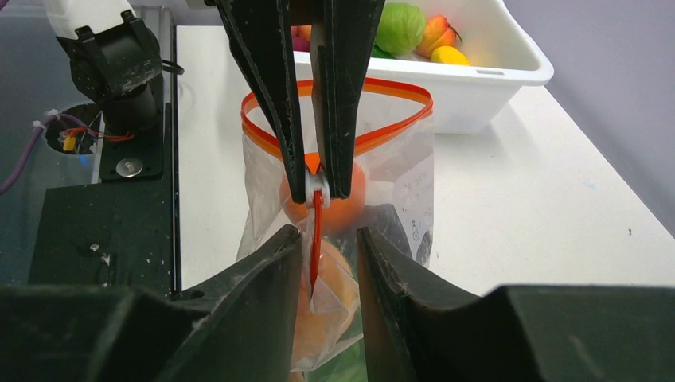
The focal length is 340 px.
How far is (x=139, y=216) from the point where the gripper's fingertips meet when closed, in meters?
0.33

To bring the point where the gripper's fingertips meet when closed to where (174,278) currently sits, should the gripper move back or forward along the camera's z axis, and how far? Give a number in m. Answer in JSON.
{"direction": "forward", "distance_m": 0.217}

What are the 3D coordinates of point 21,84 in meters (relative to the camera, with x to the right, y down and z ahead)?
(-0.435, -0.145, 0.471)

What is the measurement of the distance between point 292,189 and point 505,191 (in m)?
0.47

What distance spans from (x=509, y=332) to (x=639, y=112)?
0.76m

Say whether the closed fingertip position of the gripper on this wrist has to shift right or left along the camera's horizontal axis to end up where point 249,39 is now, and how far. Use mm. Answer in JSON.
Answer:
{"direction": "left", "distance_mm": 22}

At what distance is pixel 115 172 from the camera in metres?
0.41

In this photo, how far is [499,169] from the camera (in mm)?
535

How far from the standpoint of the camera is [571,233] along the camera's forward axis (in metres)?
0.49

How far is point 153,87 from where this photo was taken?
0.50 metres

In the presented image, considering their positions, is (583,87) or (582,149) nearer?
(582,149)

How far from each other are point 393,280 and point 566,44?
2.660 ft

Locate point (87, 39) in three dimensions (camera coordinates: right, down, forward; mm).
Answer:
(-239, -146, 329)

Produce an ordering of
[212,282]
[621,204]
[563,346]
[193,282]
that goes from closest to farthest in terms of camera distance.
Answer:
[563,346] → [212,282] → [193,282] → [621,204]

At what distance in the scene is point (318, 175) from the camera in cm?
13.4

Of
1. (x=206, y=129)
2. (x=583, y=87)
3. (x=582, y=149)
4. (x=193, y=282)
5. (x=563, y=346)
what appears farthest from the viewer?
(x=583, y=87)

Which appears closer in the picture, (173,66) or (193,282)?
(193,282)

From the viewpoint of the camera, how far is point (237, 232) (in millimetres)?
405

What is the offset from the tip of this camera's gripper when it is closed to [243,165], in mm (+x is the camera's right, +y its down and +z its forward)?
(-120, -51, 310)

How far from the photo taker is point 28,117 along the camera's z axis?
0.44m

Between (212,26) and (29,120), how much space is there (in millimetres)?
326

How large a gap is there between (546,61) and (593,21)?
0.29 meters

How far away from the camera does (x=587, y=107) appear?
655mm

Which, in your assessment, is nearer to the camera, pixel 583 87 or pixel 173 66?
pixel 173 66

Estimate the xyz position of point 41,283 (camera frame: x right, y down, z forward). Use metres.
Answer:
(-0.290, 0.093, 0.336)

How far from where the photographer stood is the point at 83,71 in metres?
0.35

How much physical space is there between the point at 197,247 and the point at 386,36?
459 mm
